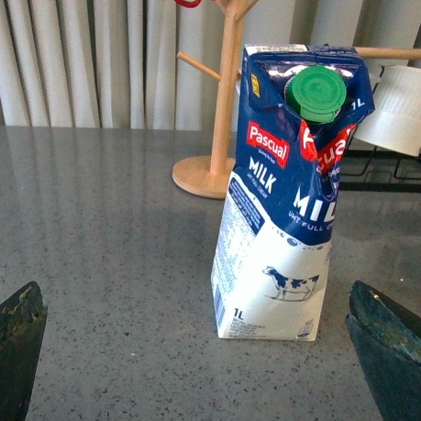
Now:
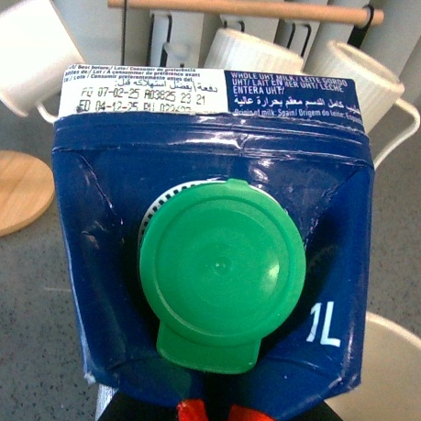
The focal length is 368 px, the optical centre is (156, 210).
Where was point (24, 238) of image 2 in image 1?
hidden
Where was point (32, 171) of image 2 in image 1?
hidden
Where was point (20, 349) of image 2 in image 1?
hidden
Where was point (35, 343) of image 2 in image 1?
hidden
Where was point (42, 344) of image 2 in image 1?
hidden
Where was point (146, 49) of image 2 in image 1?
hidden
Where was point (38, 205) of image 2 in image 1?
hidden
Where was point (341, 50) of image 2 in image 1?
out of view
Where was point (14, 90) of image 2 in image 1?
hidden
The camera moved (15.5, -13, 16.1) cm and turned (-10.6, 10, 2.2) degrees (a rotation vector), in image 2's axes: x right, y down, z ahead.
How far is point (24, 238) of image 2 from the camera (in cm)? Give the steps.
In image 1: hidden, so can't triangulate
Depth ≈ 32.0 cm
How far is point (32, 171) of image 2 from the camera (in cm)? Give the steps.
In image 1: hidden, so can't triangulate
Depth ≈ 37.7 cm
